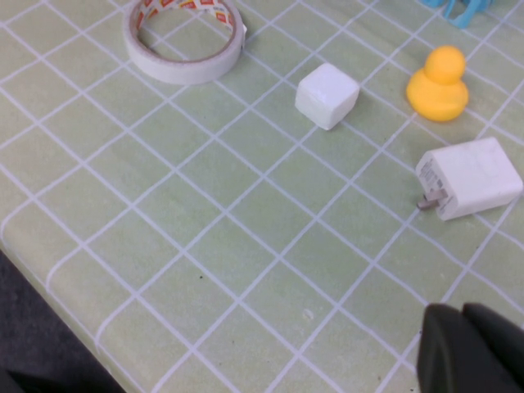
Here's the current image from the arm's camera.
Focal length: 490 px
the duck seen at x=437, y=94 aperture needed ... 4.5 cm
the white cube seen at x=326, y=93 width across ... 4.4 cm
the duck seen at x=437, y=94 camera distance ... 38.5 cm
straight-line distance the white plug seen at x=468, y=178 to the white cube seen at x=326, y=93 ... 11.7 cm
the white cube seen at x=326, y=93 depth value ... 37.0 cm
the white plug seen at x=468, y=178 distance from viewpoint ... 34.1 cm
